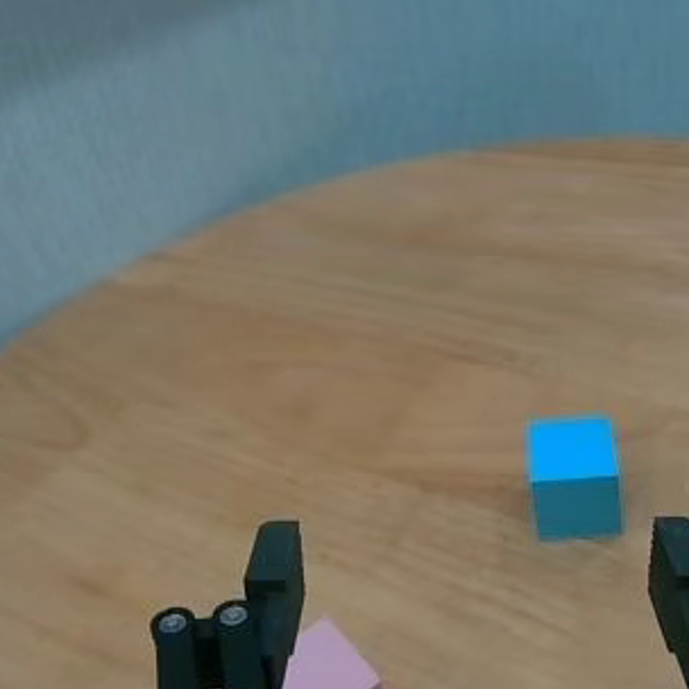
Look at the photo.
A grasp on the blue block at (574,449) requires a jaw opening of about 3.0 centimeters.
